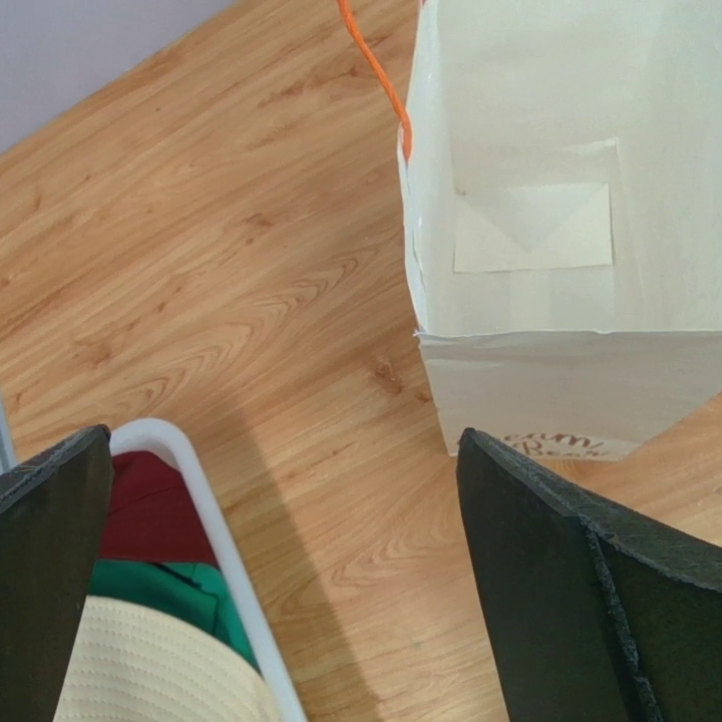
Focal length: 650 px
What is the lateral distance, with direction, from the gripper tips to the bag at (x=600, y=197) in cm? Right 23.0 centimeters.
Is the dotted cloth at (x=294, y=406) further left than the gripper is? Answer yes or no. Not visible.
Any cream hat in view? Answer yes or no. Yes.
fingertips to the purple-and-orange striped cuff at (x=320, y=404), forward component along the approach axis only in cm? Not in the image.
